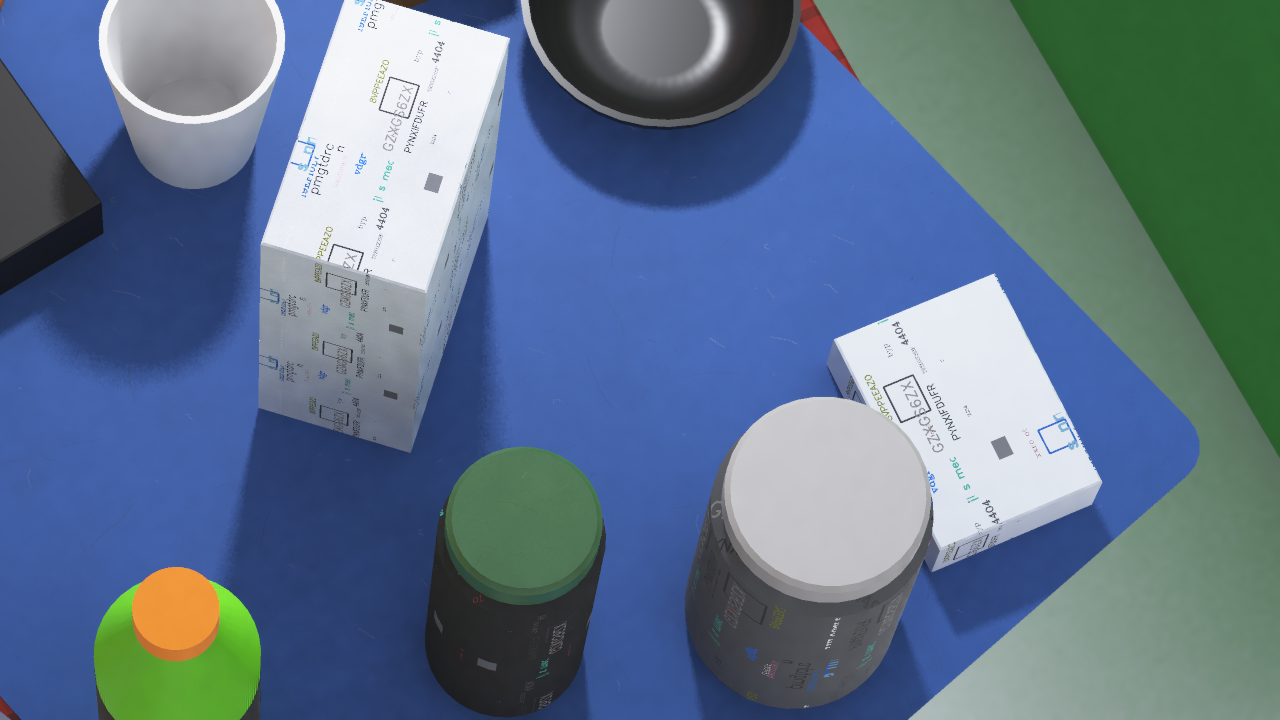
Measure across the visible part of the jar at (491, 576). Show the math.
Physical size: about 5.9 cm
Edges: (433, 564), (594, 599)
Size in the image = sqrt((594 - 433)^2 + (599 - 564)^2) = 165 px
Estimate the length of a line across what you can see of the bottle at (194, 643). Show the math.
Physical size: about 5.8 cm
Edges: (94, 643), (259, 643)
Size in the image = 259 - 94 = 165 px
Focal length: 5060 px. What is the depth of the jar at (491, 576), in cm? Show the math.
Depth = focal length * physical size / size in the image = 5060 * 5.9 / 165 = 180.9 cm
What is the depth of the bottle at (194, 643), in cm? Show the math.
Depth = focal length * physical size / size in the image = 5060 * 5.8 / 165 = 177.9 cm
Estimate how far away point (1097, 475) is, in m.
1.93
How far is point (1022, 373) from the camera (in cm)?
194.3
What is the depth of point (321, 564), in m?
1.92
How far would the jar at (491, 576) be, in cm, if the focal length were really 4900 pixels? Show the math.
Depth = focal length * physical size / size in the image = 4900 * 5.9 / 165 = 175.2 cm
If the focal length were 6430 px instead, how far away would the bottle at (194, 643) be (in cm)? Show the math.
Depth = focal length * physical size / size in the image = 6430 * 5.8 / 165 = 226.0 cm
